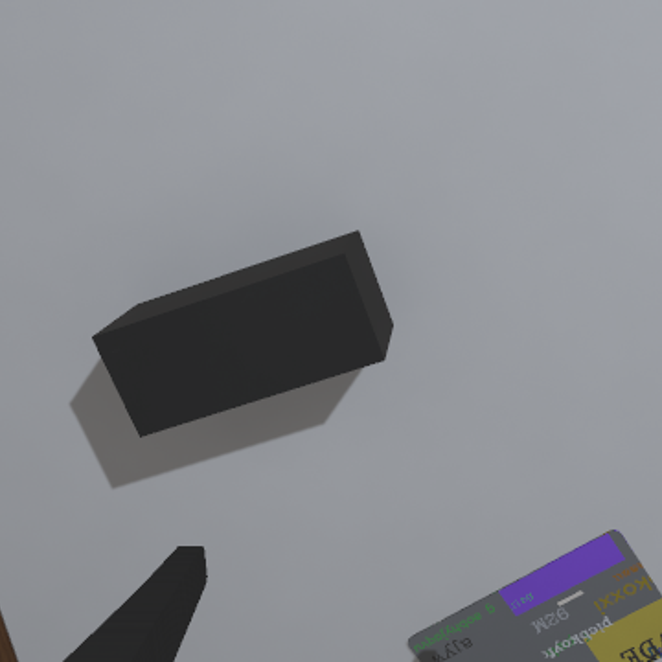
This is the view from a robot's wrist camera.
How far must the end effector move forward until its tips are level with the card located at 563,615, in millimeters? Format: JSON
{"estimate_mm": 93}

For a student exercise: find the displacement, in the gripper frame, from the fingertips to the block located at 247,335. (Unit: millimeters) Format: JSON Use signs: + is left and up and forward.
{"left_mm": 55, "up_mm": 31, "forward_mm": 61}

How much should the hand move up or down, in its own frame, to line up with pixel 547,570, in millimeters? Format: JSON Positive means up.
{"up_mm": -64}

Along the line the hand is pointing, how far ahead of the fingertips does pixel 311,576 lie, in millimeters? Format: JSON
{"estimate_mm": 95}

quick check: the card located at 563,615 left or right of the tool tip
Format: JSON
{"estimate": "right"}

